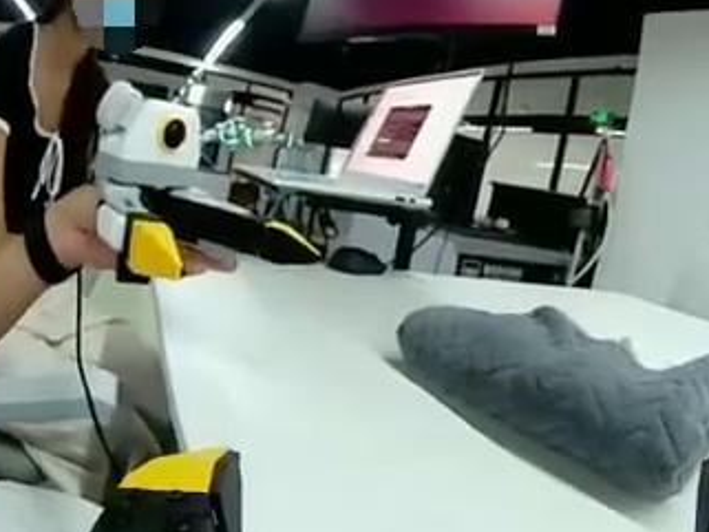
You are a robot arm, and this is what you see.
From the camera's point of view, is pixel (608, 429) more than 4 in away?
Yep.
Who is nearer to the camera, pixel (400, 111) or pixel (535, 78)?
Pixel (400, 111) is closest.
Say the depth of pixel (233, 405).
It's 10.4 in away.
